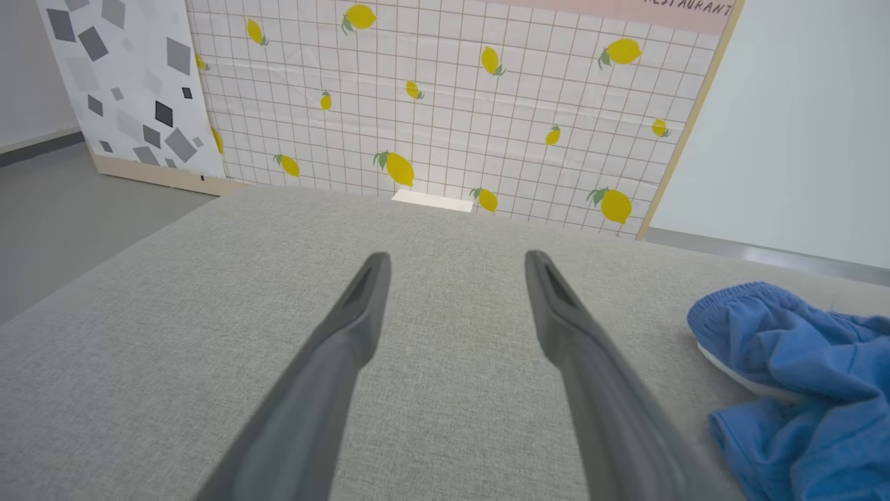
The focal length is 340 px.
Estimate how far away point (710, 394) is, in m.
0.22
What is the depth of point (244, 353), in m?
0.22
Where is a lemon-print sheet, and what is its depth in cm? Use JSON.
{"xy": [505, 106], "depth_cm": 80.2}
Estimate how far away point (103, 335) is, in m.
0.22
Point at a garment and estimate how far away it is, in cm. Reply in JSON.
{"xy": [804, 449], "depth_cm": 14.1}
